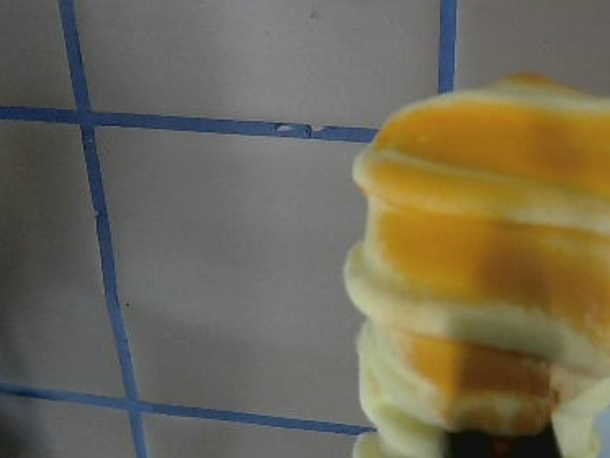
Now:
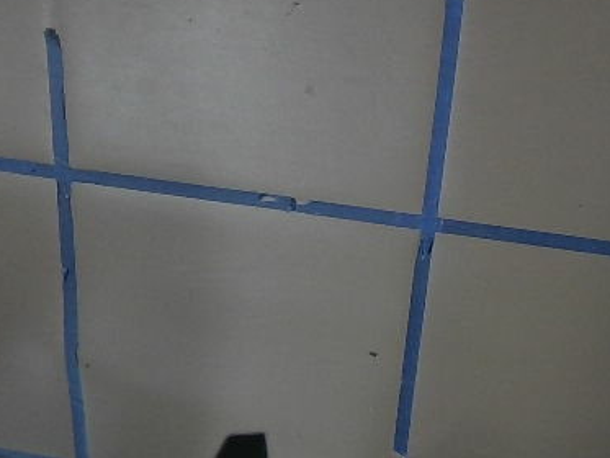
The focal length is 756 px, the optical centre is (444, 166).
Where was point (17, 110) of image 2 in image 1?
[35, 58]
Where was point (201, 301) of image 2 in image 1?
[230, 235]
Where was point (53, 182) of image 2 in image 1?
[76, 127]
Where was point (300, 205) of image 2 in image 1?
[315, 131]
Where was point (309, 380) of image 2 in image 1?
[341, 305]
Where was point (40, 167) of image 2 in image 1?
[63, 114]
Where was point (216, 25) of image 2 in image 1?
out of view
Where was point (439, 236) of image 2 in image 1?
hidden
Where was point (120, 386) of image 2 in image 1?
[160, 324]
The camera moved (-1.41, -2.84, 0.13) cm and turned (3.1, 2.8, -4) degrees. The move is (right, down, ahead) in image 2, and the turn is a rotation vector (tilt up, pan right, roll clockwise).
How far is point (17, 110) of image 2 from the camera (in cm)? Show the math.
Same point in image 1: (35, 58)
Lens distortion: small
With the camera's turn undone = (35, 58) rotated by (-3.1, -2.8, 4) degrees = (-3, 67)
Parallax in y = 67 - 110 = -43 px
Pixels from centre = 67 - 166 = -99 px
Depth = (focal length × move down - pixels from centre × move ahead) / parallax = (756 × (-2.84) - (-99) × 0.13) / (-43) = (-2147.04 - (-12.87)) / (-43) = -2134.17 / (-43) = 49.6 cm
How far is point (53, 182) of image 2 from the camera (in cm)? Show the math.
Same point in image 1: (76, 127)
Lens distortion: small
With the camera's turn undone = (76, 127) rotated by (-3.1, -2.8, 4) degrees = (32, 140)
Parallax in y = 140 - 182 = -42 px
Pixels from centre = 140 - 166 = -26 px
Depth = (focal length × move down - pixels from centre × move ahead) / parallax = (756 × (-2.84) - (-26) × 0.13) / (-42) = (-2147.04 - (-3.38)) / (-42) = -2143.66 / (-42) = 51.0 cm
